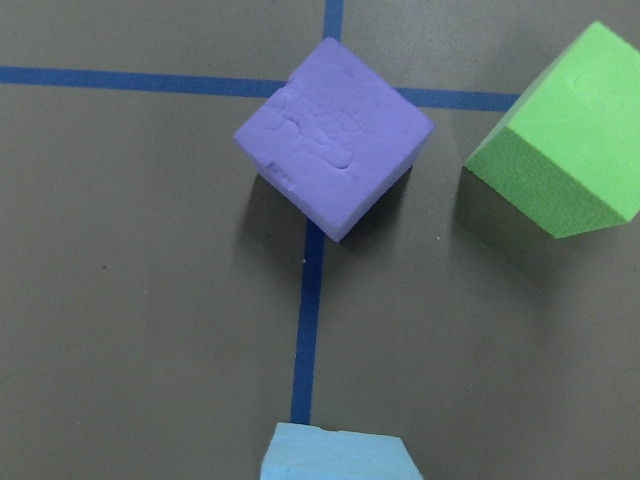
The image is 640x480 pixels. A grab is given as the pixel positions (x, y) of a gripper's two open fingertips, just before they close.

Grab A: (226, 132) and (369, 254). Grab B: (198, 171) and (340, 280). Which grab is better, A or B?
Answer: A

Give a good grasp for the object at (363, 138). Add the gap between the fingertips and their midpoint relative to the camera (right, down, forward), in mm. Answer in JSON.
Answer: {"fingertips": [[277, 85], [391, 219]], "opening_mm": 84, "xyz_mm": [6, -41, 216]}

